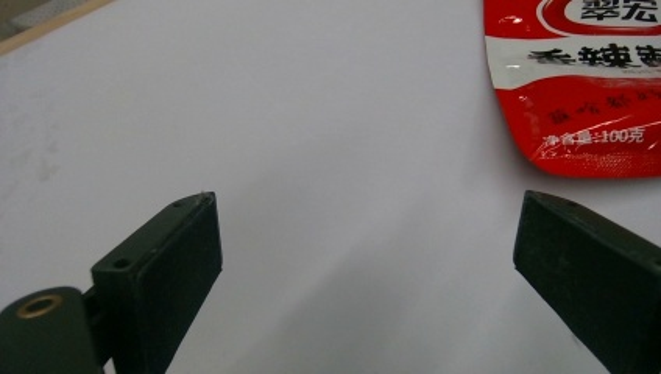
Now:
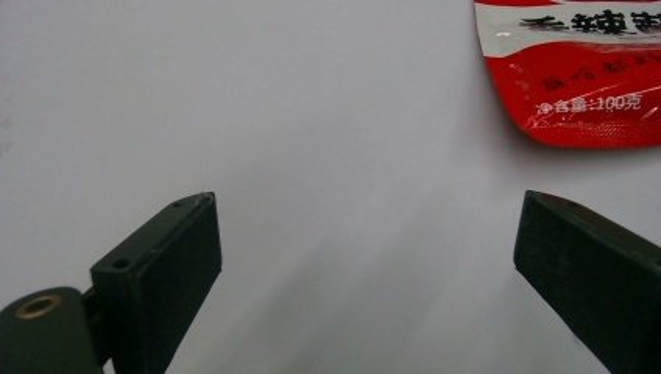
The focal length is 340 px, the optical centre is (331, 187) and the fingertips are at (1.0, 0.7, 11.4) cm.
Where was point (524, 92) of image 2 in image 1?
[532, 124]
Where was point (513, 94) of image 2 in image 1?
[522, 126]
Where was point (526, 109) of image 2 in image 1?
[534, 141]
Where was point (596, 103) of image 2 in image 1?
[600, 136]
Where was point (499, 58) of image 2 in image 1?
[509, 90]
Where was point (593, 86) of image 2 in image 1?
[598, 120]
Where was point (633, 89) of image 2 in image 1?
[636, 123]
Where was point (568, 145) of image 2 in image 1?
[574, 175]
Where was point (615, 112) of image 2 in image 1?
[619, 145]
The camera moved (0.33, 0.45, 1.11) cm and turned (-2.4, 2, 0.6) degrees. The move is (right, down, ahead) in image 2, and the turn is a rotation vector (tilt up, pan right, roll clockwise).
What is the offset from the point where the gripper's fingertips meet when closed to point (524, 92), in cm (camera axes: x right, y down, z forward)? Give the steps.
Match in image 1: (532, 124)
Lens distortion: small
Corrected for the turn = (532, 124) rotated by (2.4, -2, -0.6) degrees = (517, 109)
Disparity in y = 109 − 92 = 17 px
Pixels from centre = 109 − 187 = -78 px
Depth = (focal length × move down − pixels from centre × move ahead) ÷ disparity = (340 × 0.45 − (-78) × 1.11) ÷ 17 = (153 − (-86.58)) ÷ 17 = 239.58 ÷ 17 = 14.1 cm
Right of the camera = (x − centre x) × depth ÷ focal length = (524 − 331) × 14.1 ÷ 340 = 8.0 cm
Down from the camera = (y − centre y) × depth ÷ focal length = (92 − 187) × 14.1 ÷ 340 = -3.9 cm
From the fingertips = (right, down, depth) − fingertips = (8.0, -3.9, 14.1) − (1.0, 0.7, 11.4) = (7.0, -4.6, 2.7) cm
Between the fingers? no
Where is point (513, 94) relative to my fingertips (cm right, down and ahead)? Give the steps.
Match in image 1: (522, 126)
Lens distortion: small
Corrected for the turn = (522, 126) rotated by (2.4, -2, -0.6) degrees = (507, 111)
Disparity in y = 111 − 94 = 17 px
Pixels from centre = 111 − 187 = -76 px
Depth = (focal length × move down − pixels from centre × move ahead) ÷ disparity = (340 × 0.45 − (-76) × 1.11) ÷ 17 = (153 − (-84.36)) ÷ 17 = 237.36 ÷ 17 = 14.0 cm
Right of the camera ≈ 7.7 cm
Down from the camera ≈ -3.8 cm
From the fingertips = (right, down, depth) − fingertips = (7.7, -3.8, 14.0) − (1.0, 0.7, 11.4) = (6.7, -4.5, 2.6) cm
Between the fingers? no
